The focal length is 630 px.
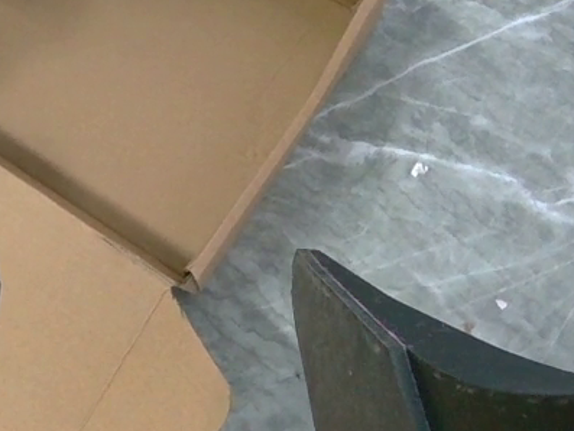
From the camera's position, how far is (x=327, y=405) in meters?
0.122

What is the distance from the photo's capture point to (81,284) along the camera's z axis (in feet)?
0.848

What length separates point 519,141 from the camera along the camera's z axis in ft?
1.153

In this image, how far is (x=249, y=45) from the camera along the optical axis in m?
0.350

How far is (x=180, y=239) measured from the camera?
32.3 cm

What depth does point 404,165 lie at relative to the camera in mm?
344

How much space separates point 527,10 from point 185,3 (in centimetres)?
18.9

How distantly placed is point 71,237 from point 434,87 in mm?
210

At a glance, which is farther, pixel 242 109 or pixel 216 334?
pixel 242 109

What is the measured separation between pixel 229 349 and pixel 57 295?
94 mm

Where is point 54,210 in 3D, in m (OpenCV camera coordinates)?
(-0.102, -0.002, 0.262)

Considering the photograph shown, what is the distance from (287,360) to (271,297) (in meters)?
0.032

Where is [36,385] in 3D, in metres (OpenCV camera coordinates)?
(-0.106, 0.073, 0.256)

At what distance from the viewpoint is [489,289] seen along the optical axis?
0.332 metres

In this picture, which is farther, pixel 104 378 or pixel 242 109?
pixel 242 109

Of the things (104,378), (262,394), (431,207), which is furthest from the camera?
(431,207)

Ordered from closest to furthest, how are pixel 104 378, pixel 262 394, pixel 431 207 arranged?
1. pixel 104 378
2. pixel 262 394
3. pixel 431 207

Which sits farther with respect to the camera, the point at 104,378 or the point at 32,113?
the point at 32,113

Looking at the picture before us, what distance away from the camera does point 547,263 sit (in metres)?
0.337

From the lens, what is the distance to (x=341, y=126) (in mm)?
346

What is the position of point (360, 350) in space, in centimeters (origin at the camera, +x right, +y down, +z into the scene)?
(1.1, 2.1, 10.1)

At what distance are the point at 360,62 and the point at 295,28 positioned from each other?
0.134 feet

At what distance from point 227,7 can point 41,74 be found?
11.4 cm
